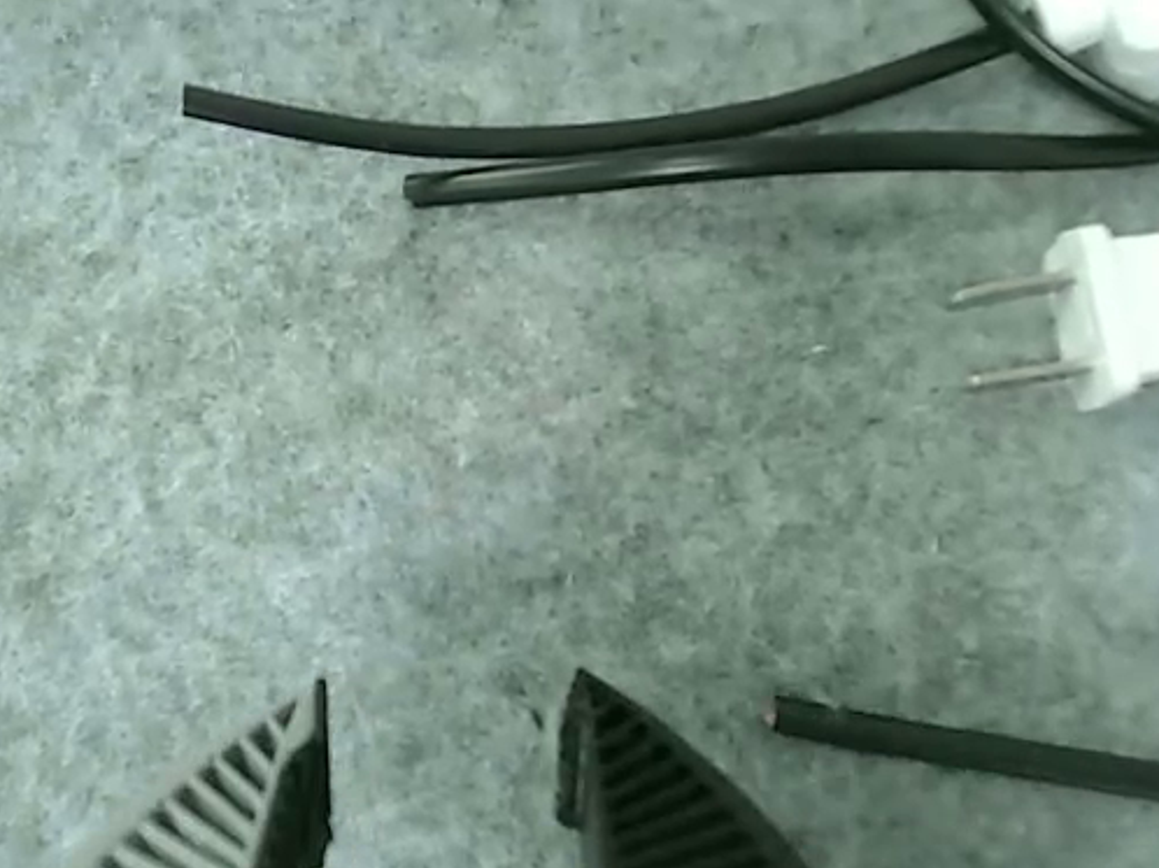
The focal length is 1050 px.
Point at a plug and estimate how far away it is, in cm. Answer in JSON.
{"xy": [1120, 289], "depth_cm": 14.2}
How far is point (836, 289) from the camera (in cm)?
16.2
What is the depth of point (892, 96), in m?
0.17
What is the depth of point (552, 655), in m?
0.16
